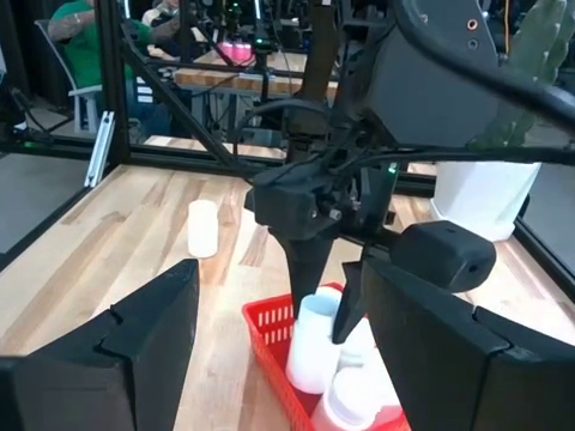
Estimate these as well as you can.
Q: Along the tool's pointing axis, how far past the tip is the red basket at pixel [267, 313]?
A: about 0.231 m
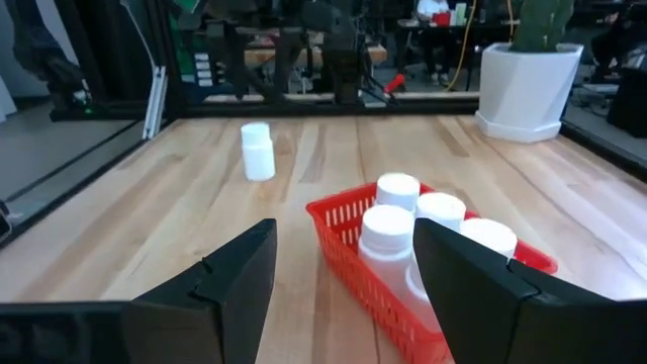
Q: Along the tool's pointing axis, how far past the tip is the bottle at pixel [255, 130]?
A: about 0.313 m
